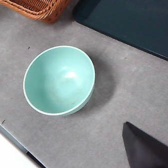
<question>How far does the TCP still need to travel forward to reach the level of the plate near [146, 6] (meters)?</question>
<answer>0.333 meters</answer>
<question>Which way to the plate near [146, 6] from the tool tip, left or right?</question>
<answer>Right</answer>
